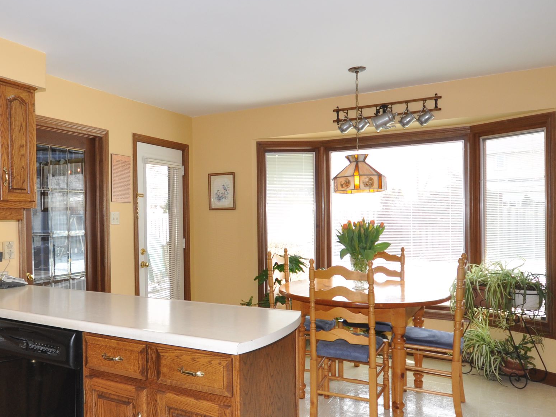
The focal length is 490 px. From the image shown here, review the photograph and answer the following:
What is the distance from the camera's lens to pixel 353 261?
369cm

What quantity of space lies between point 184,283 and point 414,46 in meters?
3.17

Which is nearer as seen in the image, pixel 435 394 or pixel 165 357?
pixel 165 357

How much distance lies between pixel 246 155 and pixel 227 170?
0.85 feet

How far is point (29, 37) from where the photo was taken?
2840mm

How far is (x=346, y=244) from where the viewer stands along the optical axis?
3657 mm

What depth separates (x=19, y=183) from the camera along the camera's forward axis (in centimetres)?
293

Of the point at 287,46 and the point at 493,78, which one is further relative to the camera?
the point at 493,78

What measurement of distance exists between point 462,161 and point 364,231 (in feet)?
5.46

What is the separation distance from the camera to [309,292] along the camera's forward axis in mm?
3386

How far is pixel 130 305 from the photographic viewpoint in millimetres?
2393

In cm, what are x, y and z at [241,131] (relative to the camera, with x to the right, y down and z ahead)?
(-42, -82, 520)

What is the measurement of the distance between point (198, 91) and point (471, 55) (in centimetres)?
213

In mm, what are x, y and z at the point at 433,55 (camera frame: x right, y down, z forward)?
(1056, -1079, 3744)

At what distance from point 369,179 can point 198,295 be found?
2494mm

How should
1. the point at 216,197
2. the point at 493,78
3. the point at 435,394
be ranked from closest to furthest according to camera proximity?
the point at 435,394, the point at 493,78, the point at 216,197

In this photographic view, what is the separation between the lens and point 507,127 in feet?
14.8

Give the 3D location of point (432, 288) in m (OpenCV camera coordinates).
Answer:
(1.09, 0.59, 3.84)

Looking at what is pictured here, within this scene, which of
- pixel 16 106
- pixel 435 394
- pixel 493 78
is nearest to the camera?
pixel 16 106

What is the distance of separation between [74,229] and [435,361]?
348cm

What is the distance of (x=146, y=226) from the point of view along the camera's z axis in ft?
15.1

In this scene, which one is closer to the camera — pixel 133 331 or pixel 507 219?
pixel 133 331

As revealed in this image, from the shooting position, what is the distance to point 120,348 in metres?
1.96
